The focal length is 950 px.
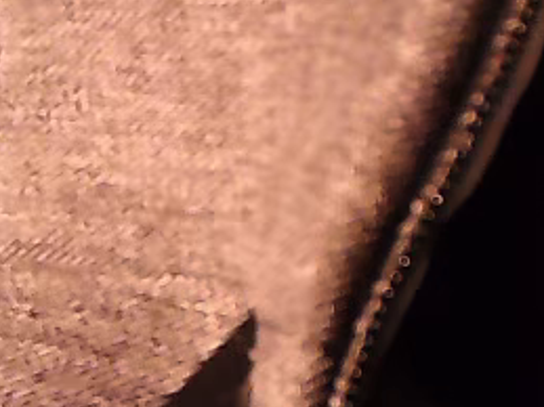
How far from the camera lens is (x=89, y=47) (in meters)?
0.13

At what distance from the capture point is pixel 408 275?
9.7cm

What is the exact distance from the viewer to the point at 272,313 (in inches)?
4.14

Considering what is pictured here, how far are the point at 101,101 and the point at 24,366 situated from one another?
1.48 inches

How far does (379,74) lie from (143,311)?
0.148 ft

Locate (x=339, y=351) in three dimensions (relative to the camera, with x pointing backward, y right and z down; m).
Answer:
(-0.098, 0.007, 0.015)

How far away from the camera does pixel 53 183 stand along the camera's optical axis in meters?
0.13

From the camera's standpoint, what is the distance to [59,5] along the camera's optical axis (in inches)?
5.32

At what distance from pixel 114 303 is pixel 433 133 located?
0.05 m

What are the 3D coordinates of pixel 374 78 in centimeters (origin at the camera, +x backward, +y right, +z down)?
(-10.2, 1.1, -1.4)

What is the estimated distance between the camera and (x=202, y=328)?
0.12 metres

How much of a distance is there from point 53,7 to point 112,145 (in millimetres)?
23

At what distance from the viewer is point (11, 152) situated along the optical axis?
138 millimetres

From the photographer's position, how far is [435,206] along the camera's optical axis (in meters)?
0.10

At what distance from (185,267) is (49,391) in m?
0.03

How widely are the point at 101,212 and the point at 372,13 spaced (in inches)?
1.91

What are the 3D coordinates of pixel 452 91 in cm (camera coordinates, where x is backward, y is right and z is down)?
(-9.7, 1.9, -1.2)

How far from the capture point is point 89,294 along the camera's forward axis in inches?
5.08
